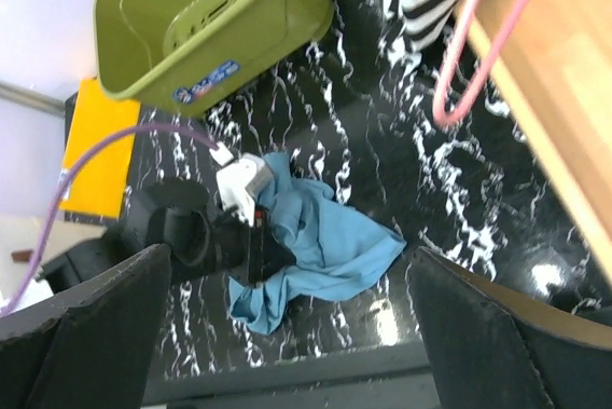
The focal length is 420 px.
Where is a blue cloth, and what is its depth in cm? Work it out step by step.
Pixel: (343, 250)
Opposite edges: (247, 324), (334, 201)
Apparent size = √((334 − 247)² + (324 − 201)²) = 151 px
Physical size ≈ 21.7 cm
Depth = focal length × physical size / apparent size = 420 × 21.7 / 151 = 60.4 cm
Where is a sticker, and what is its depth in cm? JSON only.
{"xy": [184, 96], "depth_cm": 67.4}
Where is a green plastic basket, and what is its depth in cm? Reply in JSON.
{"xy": [198, 13], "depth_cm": 79.8}
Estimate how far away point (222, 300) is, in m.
0.67
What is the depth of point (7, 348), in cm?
6.5
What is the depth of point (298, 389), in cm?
56.7
